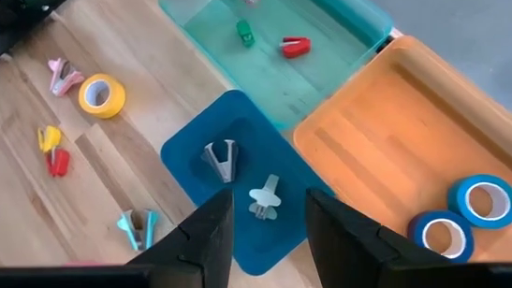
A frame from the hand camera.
If the yellow roll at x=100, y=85 were slid sideways to the farther side edge of the photo, which edge would it reach, right or left?
[a] left [b] right
b

Which way, right or left, should you tell someone standing behind the camera and facing the same way to turn so the yellow roll is straight ahead?
[a] right [b] left
b

